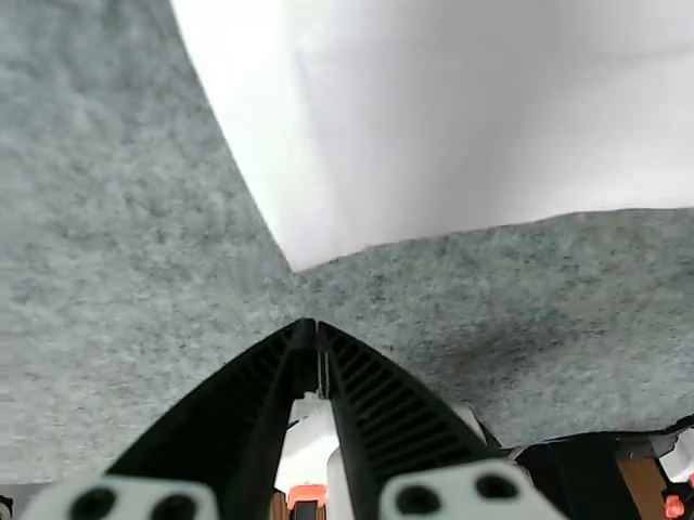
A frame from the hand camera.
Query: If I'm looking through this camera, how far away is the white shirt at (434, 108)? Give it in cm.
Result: 11.7 cm or so.
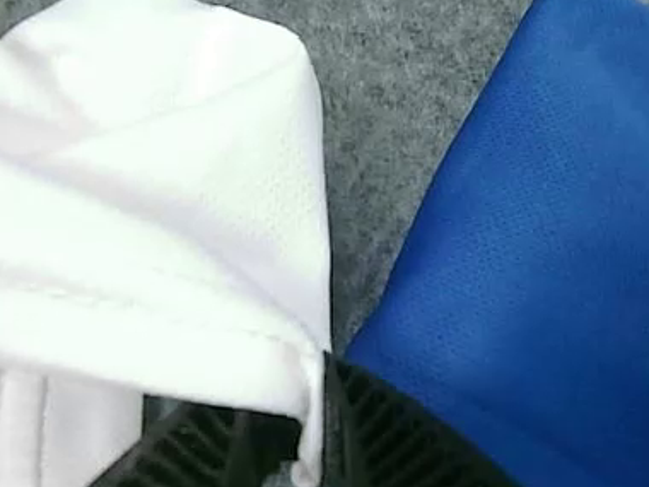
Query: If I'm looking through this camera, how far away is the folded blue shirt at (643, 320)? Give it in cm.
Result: 15.2 cm or so.
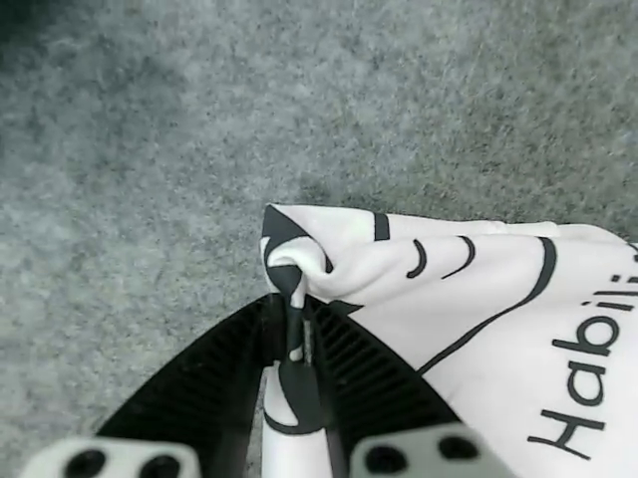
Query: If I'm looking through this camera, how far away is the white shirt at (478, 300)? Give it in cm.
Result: 13.6 cm or so.
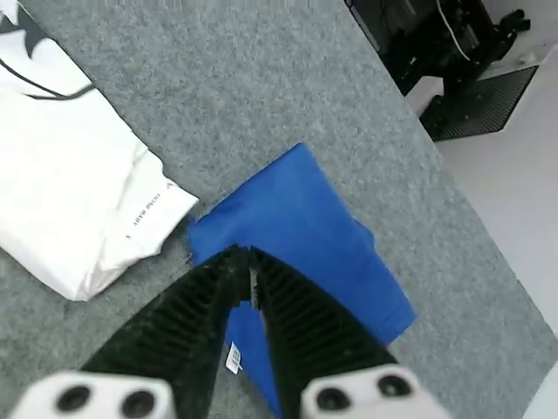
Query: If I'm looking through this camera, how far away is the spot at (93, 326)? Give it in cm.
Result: 28.4 cm or so.
